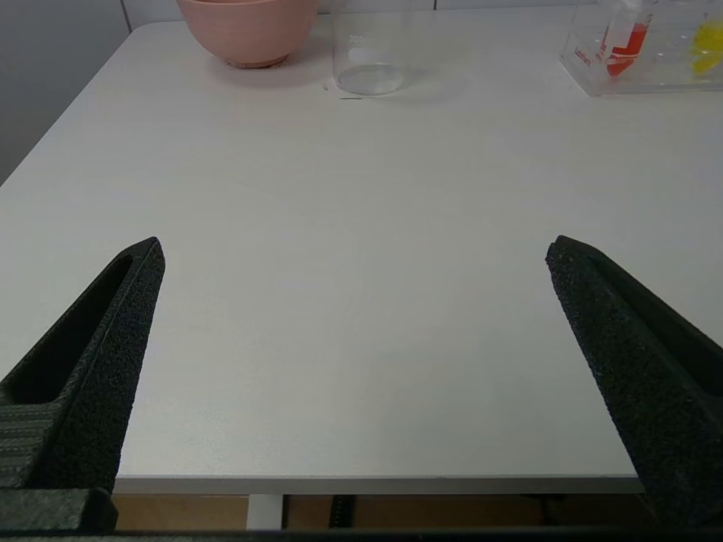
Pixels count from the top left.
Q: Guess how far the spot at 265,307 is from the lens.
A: The depth is 28 centimeters.
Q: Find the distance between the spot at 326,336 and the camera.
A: Roughly 26 centimeters.
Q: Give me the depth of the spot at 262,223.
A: Looks like 33 centimeters.
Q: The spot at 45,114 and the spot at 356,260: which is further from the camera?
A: the spot at 45,114
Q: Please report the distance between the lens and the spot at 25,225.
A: It's 33 centimeters away.
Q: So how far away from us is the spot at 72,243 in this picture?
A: About 31 centimeters from the camera.
